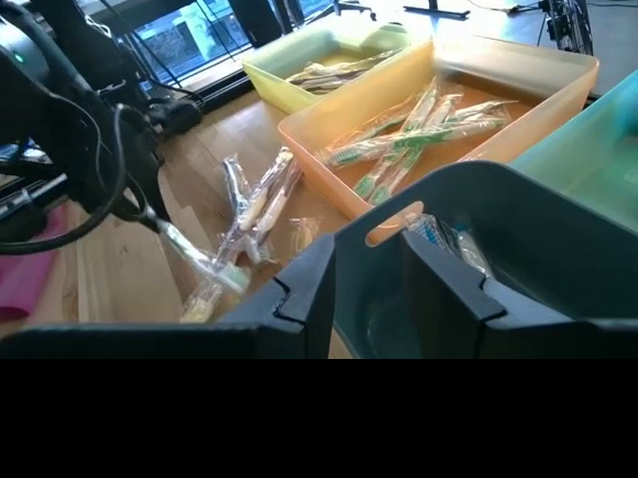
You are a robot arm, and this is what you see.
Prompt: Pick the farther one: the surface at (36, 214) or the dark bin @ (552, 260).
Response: The surface at (36, 214).

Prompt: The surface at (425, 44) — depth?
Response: ~411 mm.

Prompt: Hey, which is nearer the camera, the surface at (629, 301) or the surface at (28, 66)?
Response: The surface at (629, 301).

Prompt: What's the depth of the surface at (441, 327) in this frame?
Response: ~72 mm.

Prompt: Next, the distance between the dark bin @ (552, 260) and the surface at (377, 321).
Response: ~116 mm.

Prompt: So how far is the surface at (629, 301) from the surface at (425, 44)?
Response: ~326 mm.

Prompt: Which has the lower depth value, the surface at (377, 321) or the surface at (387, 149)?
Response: The surface at (377, 321).

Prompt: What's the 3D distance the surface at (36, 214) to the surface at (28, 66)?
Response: ~120 mm.

